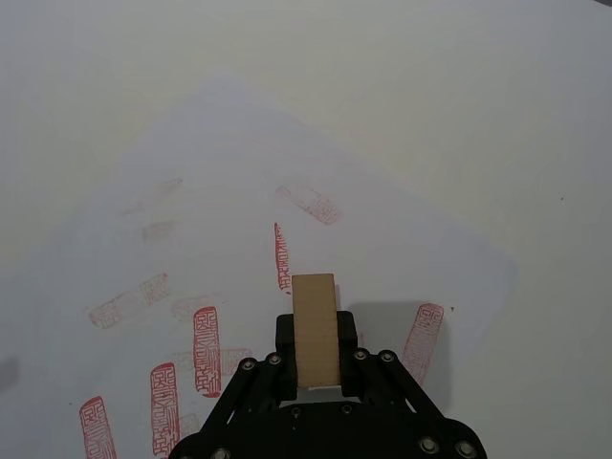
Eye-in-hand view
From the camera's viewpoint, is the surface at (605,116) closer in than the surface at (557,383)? No
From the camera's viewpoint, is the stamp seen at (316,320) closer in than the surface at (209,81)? Yes
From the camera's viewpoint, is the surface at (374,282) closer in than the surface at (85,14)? Yes
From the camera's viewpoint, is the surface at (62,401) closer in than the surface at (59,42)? Yes
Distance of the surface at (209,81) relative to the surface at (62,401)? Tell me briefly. About 6.8 inches.
